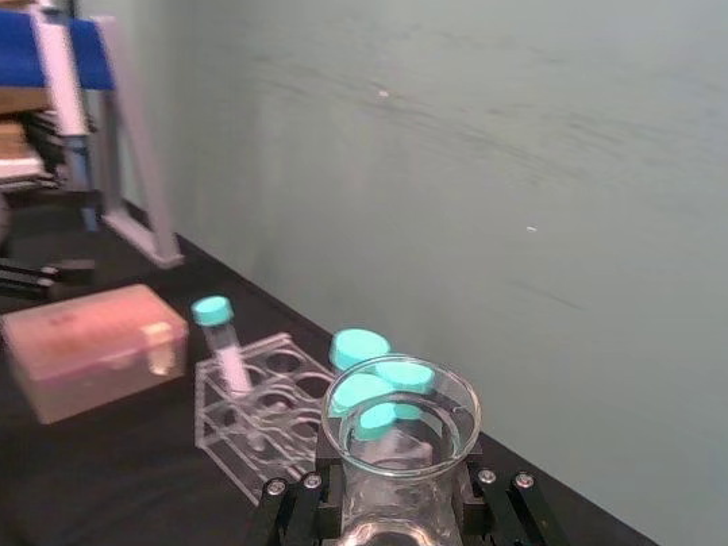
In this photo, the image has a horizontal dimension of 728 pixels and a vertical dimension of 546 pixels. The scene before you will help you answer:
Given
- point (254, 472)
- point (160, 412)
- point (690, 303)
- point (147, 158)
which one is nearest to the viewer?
point (254, 472)

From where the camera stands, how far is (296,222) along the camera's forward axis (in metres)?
1.144

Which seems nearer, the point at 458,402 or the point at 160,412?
the point at 458,402

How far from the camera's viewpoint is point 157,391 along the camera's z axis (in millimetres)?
451

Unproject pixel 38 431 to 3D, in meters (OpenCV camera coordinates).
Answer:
(-0.237, 0.116, 0.392)

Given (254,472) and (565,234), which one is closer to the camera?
(254,472)

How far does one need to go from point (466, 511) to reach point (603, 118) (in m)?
0.651

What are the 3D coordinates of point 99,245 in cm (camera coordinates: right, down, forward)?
(-33.4, -3.5, 67.3)

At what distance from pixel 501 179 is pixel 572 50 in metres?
0.198

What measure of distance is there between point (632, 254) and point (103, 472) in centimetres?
63.7

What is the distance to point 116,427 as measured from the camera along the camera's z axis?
40.7cm

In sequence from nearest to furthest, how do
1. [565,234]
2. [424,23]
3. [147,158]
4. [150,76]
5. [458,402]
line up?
[458,402] < [147,158] < [565,234] < [424,23] < [150,76]

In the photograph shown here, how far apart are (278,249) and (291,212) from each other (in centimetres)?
11.0

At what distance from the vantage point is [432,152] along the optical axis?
0.857 meters

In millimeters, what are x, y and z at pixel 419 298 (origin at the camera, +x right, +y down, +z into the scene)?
(100, 45, 959)

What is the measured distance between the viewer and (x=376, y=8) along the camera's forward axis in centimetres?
86.7

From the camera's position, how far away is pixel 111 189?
0.718 meters

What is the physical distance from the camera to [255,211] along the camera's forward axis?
4.074 ft

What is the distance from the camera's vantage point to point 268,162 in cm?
116.2

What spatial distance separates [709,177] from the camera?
0.601m

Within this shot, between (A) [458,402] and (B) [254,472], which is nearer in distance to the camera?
(A) [458,402]

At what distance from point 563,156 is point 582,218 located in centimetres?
8.9

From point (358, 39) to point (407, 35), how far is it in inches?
4.22
